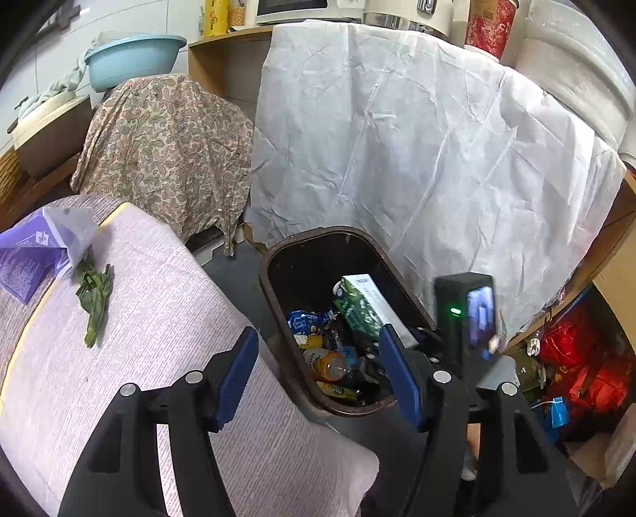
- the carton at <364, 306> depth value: 27.8 centimetres
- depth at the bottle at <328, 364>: 47.6 centimetres
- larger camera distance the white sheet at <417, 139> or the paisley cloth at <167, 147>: the paisley cloth
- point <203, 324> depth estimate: 14.1 centimetres
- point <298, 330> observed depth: 59.4 centimetres
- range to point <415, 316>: 35.8 centimetres
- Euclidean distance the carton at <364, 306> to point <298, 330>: 35.1 centimetres
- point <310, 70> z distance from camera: 36.7 centimetres
